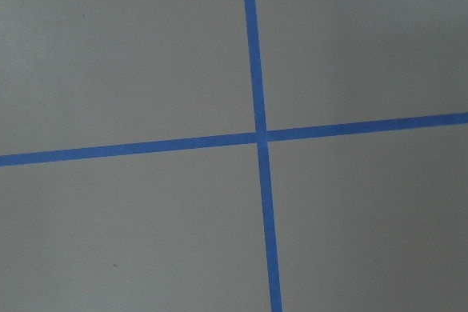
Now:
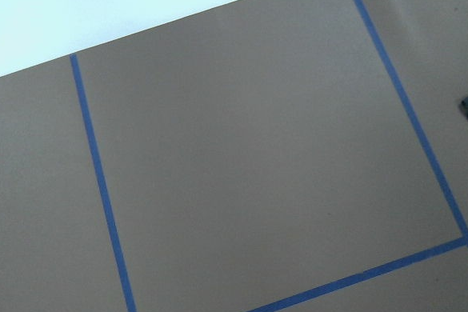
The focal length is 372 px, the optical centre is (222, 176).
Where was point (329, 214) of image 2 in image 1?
out of view
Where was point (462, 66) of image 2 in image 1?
out of view
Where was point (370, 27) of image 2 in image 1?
out of view
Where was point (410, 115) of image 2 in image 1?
out of view
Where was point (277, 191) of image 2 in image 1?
out of view
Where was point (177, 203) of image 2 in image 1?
out of view
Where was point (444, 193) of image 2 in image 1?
out of view
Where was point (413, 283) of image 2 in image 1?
out of view
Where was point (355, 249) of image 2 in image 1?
out of view
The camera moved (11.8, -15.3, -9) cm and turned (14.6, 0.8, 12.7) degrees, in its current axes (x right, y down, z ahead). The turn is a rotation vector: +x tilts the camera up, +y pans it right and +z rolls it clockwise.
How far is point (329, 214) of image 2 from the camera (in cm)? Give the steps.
Match in image 1: out of view, so can't triangulate
Depth by eye ≈ 45.4 cm
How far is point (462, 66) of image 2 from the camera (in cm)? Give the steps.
Match in image 1: out of view, so can't triangulate
Depth by eye ≈ 48.9 cm
